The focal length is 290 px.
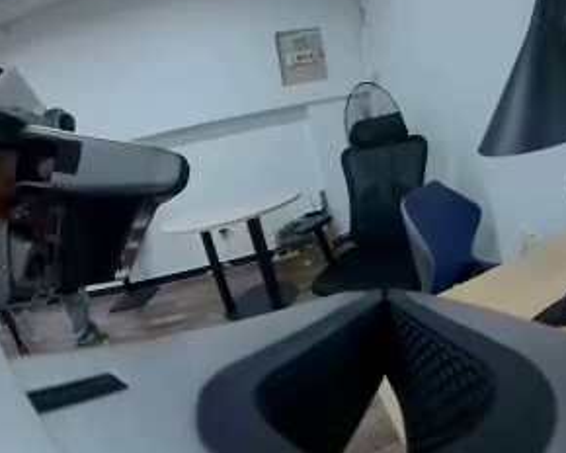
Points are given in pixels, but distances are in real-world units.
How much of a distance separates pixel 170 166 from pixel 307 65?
2.84 m

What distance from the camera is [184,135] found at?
9.171 feet

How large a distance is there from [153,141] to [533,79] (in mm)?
3072

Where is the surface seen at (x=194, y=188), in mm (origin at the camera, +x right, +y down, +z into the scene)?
(-842, -333, 2911)

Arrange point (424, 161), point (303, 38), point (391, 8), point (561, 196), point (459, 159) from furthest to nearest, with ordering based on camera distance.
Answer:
point (303, 38) → point (391, 8) → point (459, 159) → point (424, 161) → point (561, 196)

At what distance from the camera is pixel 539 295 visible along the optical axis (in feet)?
1.18

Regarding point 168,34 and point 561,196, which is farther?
point 168,34

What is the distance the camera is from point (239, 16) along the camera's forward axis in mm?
2479

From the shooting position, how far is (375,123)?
4.878ft

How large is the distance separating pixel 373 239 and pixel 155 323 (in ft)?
5.85

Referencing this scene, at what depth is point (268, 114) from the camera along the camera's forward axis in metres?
2.75

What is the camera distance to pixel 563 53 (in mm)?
149

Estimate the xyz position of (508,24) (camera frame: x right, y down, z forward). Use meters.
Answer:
(0.905, -0.837, 0.789)

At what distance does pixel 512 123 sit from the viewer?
19.3 centimetres

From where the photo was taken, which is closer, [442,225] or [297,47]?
[442,225]

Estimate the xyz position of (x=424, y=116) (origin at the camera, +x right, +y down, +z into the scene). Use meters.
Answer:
(0.965, -0.759, 1.796)

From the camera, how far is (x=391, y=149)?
1457 millimetres

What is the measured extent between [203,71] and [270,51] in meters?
0.65

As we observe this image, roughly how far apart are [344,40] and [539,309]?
9.664ft

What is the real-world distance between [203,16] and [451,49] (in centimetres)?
236.2

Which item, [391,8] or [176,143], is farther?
[176,143]

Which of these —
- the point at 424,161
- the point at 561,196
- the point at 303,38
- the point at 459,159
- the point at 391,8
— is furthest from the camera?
the point at 303,38

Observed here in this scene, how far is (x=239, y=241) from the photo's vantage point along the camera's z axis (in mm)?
3049
